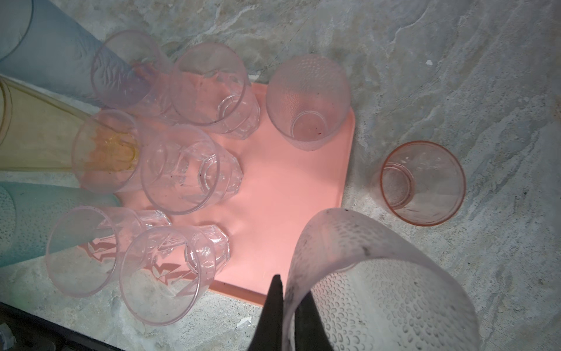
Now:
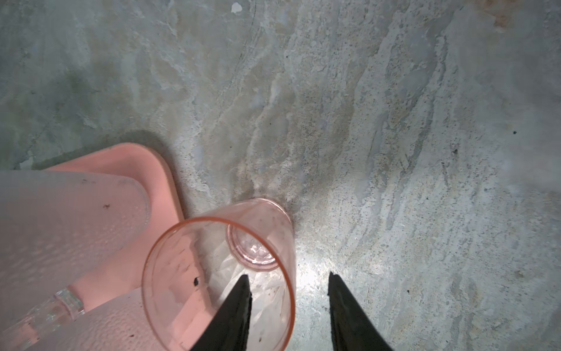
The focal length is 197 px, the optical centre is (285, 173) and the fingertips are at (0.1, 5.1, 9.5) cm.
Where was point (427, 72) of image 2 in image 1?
[523, 145]
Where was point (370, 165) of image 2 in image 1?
[472, 178]
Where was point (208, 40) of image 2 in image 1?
[405, 70]
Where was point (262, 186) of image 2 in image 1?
[402, 160]
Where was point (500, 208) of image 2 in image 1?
[540, 236]
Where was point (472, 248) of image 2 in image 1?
[517, 253]
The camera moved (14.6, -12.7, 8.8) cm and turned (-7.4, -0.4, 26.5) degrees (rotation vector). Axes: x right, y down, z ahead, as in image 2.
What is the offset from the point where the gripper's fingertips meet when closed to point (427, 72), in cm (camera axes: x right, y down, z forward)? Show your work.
In image 1: (523, 145)
Lens distortion: small
With the camera's turn undone = (523, 145) rotated by (7.4, 0.4, -26.5) degrees = (496, 6)
Disparity in x = 496 - 427 = 69 px
Pixels from centre = 496 - 285 = 211 px
Depth = (focal length × move right - pixels from centre × move ahead) / disparity = (197 × 14.6 - 211 × 8.8) / 69 = (2876.2 - 1856.8) / 69 = 1019.4 / 69 = 14.8 cm
Right of the camera ≈ 10.7 cm
Down from the camera ≈ -7.1 cm
From the fingertips = (right, down, depth) - fingertips = (10.7, -7.1, 14.8) - (0.1, 5.1, 9.5) = (10.6, -12.2, 5.3) cm
Would closing now pinch that exact spot? no
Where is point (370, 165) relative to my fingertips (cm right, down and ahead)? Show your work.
In image 1: (472, 178)
Lens distortion: small
With the camera's turn undone = (472, 178) rotated by (7.4, 0.4, -26.5) degrees = (457, 65)
Disparity in y = 65 - 165 = -100 px
Pixels from centre = 65 - 173 = -108 px
Depth = (focal length × move down - pixels from centre × move ahead) / disparity = (197 × (-12.7) - (-108) × 8.8) / (-100) = (-2501.9 - (-950.4)) / (-100) = -1551.5 / (-100) = 15.5 cm
Right of the camera = (x - centre x) × depth / focal length = (370 - 285) × 15.5 / 197 = 6.7 cm
Down from the camera = (y - centre y) × depth / focal length = (165 - 173) × 15.5 / 197 = -0.6 cm
From the fingertips = (right, down, depth) - fingertips = (6.7, -0.6, 15.5) - (0.1, 5.1, 9.5) = (6.6, -5.7, 6.0) cm
Would closing now pinch that exact spot? no
